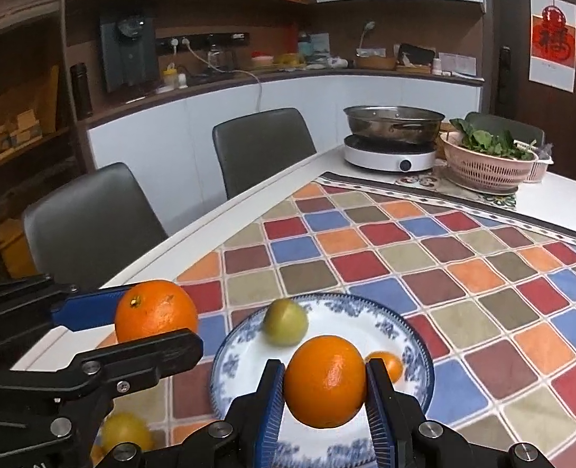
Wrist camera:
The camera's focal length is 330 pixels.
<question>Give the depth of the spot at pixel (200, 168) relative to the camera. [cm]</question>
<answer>roughly 121.7 cm</answer>
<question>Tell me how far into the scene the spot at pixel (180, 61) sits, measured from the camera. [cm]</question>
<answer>roughly 140.5 cm</answer>
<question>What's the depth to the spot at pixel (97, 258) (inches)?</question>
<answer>roughly 30.3 in</answer>
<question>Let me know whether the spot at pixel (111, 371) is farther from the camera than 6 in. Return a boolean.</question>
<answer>false</answer>
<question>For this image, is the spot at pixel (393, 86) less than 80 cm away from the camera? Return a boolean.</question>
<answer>false</answer>
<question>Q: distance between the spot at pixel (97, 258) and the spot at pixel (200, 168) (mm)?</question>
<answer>roughly 569 mm</answer>
